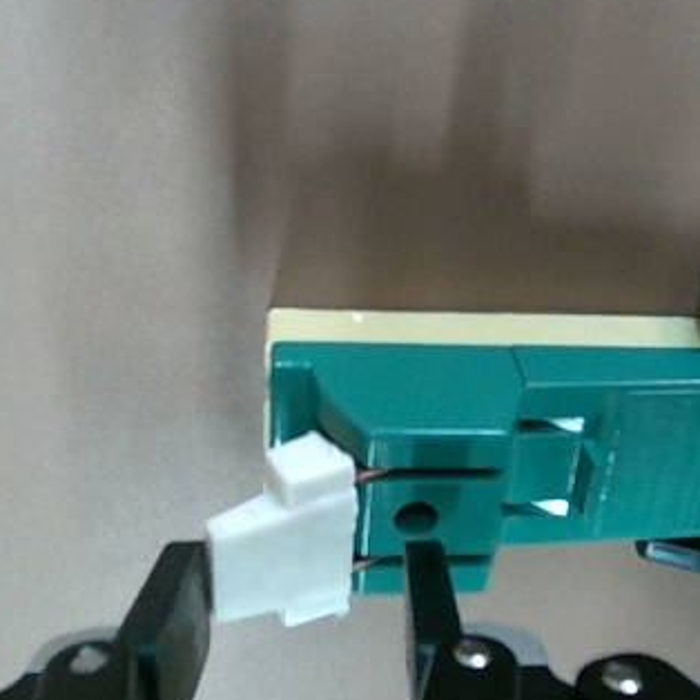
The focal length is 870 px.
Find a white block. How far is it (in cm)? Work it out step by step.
Pixel: (284, 545)
Edges: (282, 444), (282, 616)
Size in the image = 616 - 444 = 172 px
Actual size ≈ 3.3 cm
Depth = focal length × actual size / size in the image = 870 × 3.3 / 172 = 16.7 cm
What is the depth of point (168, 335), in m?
0.20
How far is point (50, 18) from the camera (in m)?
0.17
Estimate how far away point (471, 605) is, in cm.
24.2
